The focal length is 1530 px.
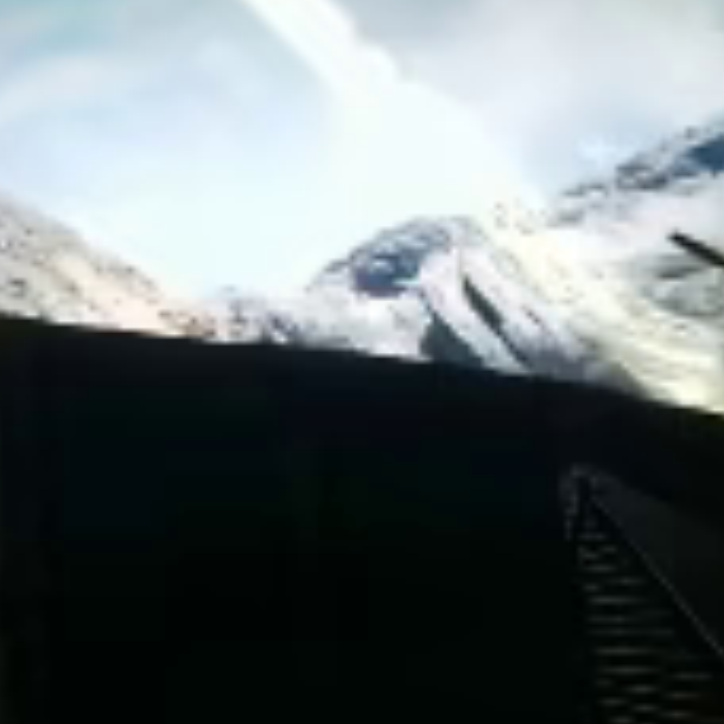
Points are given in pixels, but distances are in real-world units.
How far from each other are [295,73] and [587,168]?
0.179 meters

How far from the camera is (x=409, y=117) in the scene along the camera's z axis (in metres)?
0.888

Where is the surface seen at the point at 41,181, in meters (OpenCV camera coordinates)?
(-0.176, -0.099, 0.825)

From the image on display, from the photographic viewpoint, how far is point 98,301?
784 mm

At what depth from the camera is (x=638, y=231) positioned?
0.859 meters

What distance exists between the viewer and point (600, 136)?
0.898 meters

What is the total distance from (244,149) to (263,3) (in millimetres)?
124

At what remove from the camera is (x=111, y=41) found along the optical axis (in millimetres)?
891

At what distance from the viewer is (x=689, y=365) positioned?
0.811 meters

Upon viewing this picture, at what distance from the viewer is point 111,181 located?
2.726ft

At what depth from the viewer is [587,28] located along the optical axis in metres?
0.952

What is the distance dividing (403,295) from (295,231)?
0.229 feet

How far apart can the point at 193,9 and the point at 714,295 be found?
0.349 meters

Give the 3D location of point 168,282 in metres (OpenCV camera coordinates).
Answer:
(-0.101, -0.042, 0.797)

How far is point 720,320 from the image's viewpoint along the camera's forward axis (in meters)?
0.831

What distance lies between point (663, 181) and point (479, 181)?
107 mm

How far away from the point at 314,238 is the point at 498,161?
0.407 ft

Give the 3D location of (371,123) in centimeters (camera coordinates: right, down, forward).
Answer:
(0.6, -13.8, 88.1)
